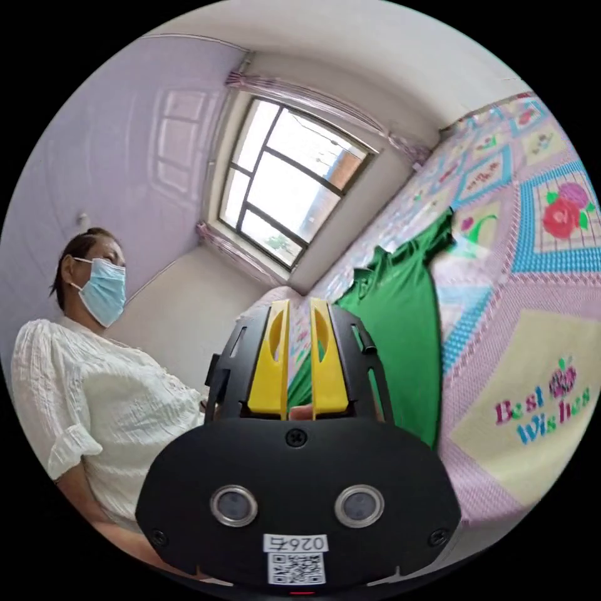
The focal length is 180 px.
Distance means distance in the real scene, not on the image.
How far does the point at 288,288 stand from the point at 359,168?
1.942m

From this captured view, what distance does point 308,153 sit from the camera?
1642 millimetres

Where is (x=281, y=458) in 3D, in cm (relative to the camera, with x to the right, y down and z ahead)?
(-0.5, 4.5, 3.9)

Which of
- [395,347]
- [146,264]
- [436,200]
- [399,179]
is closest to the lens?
[395,347]

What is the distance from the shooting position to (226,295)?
2.904 meters

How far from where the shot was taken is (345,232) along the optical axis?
1.916 m

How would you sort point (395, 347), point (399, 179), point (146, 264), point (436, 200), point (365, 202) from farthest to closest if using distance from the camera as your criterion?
point (146, 264) > point (365, 202) > point (399, 179) > point (436, 200) > point (395, 347)

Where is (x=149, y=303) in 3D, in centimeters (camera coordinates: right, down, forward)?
(-247.4, 0.6, 228.3)

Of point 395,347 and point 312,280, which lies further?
point 312,280

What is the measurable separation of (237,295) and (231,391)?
3.106 metres

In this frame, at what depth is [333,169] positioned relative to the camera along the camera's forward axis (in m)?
1.679

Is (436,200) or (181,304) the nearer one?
(436,200)

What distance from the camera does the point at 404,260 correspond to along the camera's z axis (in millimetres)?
491

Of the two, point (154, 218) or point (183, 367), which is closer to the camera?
point (154, 218)

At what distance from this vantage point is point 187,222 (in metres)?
2.411

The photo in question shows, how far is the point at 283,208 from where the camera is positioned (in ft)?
7.439

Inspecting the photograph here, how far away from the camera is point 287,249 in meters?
2.730

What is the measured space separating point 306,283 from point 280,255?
2.280 feet

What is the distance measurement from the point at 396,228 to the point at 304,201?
166.9cm

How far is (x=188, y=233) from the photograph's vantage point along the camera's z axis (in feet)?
8.619

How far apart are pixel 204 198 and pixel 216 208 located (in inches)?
12.90

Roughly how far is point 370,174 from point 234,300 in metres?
2.683

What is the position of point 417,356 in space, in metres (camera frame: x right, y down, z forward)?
(0.191, 0.087, 0.240)
